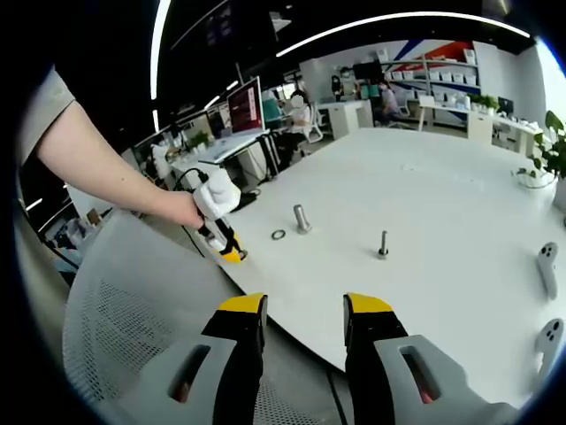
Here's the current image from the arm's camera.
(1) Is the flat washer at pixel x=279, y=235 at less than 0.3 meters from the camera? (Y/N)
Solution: N.
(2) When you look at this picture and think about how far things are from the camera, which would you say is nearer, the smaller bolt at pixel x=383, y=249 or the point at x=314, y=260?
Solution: The smaller bolt at pixel x=383, y=249.
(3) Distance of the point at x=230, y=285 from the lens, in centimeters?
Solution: 36.3 centimeters.
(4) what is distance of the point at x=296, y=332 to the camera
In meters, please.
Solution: 0.237 meters.
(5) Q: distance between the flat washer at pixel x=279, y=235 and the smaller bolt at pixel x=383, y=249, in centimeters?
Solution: 23.8 centimeters.
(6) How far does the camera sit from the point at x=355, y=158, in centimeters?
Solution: 70.3 centimeters.
